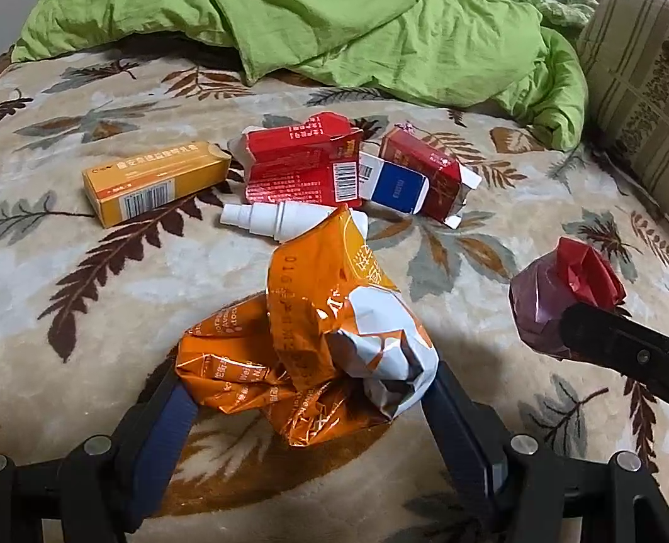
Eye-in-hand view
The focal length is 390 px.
Please compute the straight-line distance between the surface at (544, 73) and the surface at (617, 294). Reply in plain English.
=> A string stretched from the surface at (544, 73) to the surface at (617, 294) would measure 73.8 cm.
how far is it the surface at (157, 481) to the surface at (335, 400)
Reply in plain English.
=> The distance from the surface at (157, 481) to the surface at (335, 400) is 5.1 cm.
Please give distance of the surface at (80, 403) from the surface at (636, 206). Reply in plain English.
=> A string stretched from the surface at (80, 403) to the surface at (636, 206) would measure 77.9 cm.
Find the depth of the surface at (544, 73). Reply in plain English.
=> From the viewpoint of this photo, the surface at (544, 73) is 64.1 cm away.
Checking: how far is the surface at (335, 400) from my camera right now? Reply in plain English.
=> The depth at the surface at (335, 400) is 10.1 cm.
Guess how far the surface at (617, 294) is from the lens. Reply in plain English.
=> The depth of the surface at (617, 294) is 12.6 cm.
